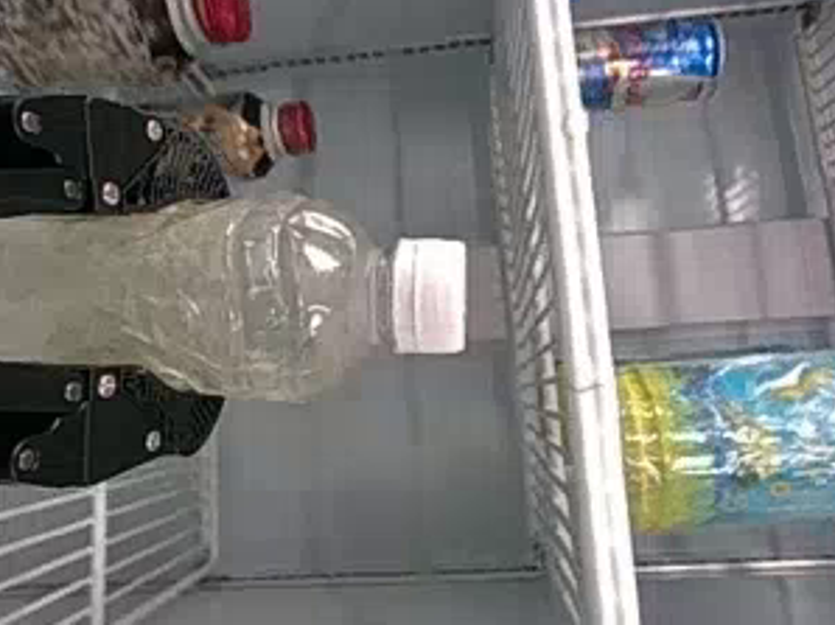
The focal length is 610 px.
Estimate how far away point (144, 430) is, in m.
0.15
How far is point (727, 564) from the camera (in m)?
0.46
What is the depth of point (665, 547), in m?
0.49
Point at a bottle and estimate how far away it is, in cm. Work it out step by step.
Position in the image: (239, 295)
Endpoints: (189, 203), (189, 388)
Size in pixels = 388 - 203 = 185 px
Physical size ≈ 4.6 cm
Distance = focal length × physical size / size in pixels = 610 × 4.6 / 185 = 15.2 cm
